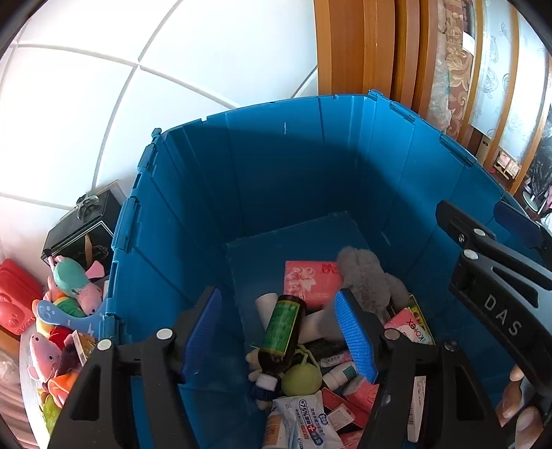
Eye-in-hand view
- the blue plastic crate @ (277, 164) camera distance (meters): 0.404
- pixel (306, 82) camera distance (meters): 0.539
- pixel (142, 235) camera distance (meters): 0.169
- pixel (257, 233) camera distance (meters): 0.512
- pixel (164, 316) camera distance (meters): 0.159
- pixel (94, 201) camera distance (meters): 0.396
